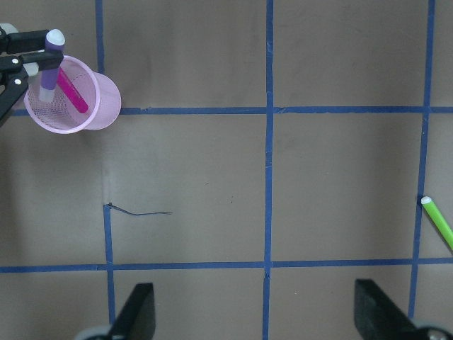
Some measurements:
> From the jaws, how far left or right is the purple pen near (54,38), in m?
0.167 meters to the left.
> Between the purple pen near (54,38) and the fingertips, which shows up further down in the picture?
The fingertips.
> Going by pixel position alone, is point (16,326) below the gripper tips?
Yes.
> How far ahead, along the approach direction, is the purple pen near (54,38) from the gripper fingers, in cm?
About 15.0 centimeters.
